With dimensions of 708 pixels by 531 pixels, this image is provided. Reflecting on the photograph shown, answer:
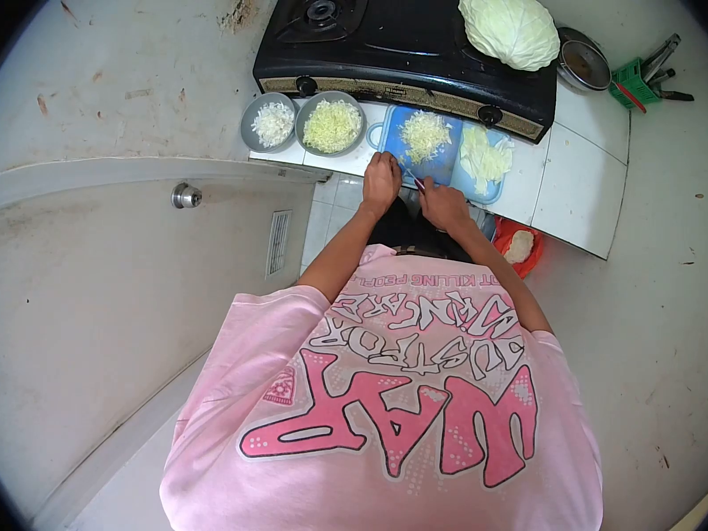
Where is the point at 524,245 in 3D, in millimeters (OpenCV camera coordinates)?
(730, -94, 1005)

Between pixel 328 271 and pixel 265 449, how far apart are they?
0.288m

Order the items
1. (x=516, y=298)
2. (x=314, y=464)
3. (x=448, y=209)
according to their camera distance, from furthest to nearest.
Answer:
(x=448, y=209) → (x=516, y=298) → (x=314, y=464)

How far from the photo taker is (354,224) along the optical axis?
0.490 metres

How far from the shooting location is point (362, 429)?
7.17 inches

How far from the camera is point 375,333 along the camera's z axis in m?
0.313

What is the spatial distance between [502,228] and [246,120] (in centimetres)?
101.5

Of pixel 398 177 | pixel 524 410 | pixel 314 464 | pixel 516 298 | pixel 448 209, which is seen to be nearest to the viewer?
pixel 314 464

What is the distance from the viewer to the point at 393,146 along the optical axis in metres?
0.591

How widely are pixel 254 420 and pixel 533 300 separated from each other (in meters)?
0.407

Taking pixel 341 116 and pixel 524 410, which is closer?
pixel 524 410

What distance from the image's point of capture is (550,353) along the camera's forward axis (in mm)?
270

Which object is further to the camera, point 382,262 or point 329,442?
point 382,262

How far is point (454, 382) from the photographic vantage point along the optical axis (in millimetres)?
245

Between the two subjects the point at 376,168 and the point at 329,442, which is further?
the point at 376,168

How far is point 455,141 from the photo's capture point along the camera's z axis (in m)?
0.556

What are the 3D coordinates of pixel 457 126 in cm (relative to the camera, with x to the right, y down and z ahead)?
(23.6, -32.7, 54.3)

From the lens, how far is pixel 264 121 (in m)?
0.601

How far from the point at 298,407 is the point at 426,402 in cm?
11.3

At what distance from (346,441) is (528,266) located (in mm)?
1098

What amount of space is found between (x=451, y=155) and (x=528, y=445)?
0.584 meters

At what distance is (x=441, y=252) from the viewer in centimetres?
46.6

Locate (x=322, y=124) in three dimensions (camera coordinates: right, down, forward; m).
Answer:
(-0.074, -0.329, 0.571)
